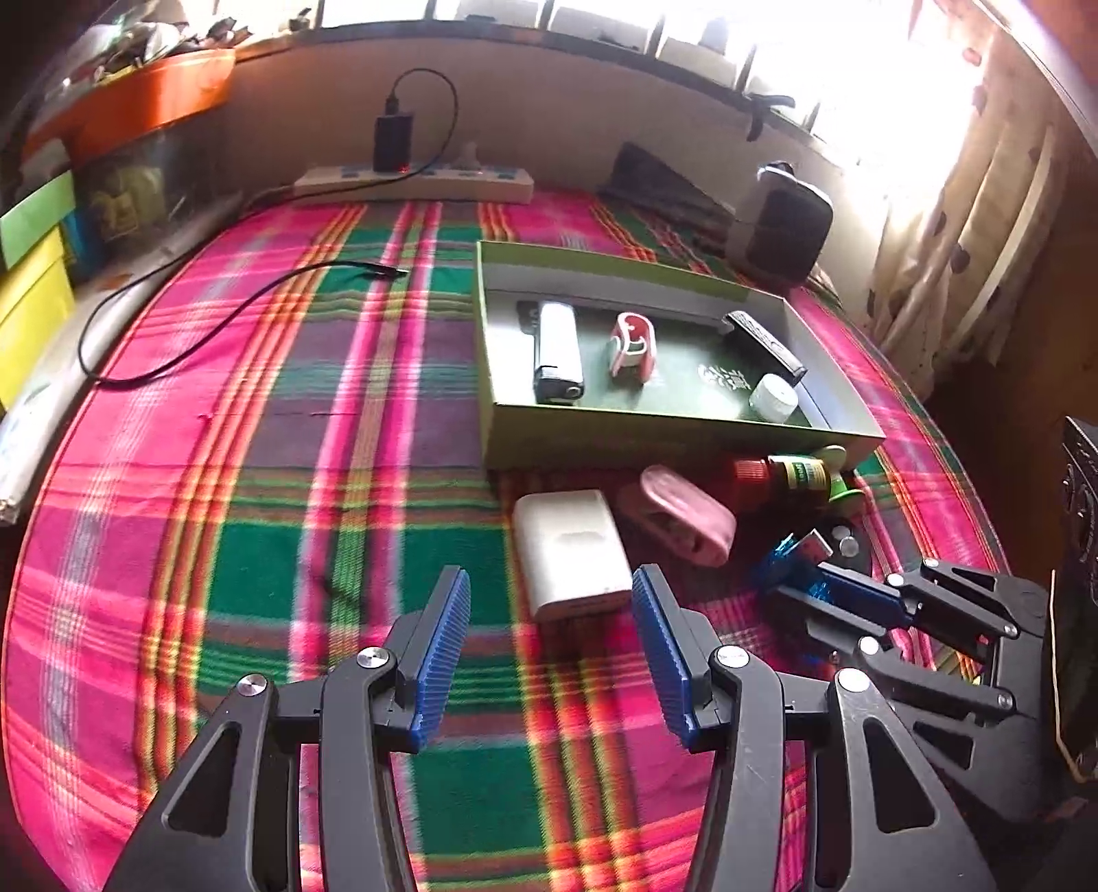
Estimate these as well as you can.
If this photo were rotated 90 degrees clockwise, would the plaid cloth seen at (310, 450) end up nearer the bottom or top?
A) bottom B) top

B) top

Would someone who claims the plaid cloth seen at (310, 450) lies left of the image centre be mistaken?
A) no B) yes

A) no

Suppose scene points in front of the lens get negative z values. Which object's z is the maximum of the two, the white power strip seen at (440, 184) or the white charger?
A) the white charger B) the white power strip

A) the white charger

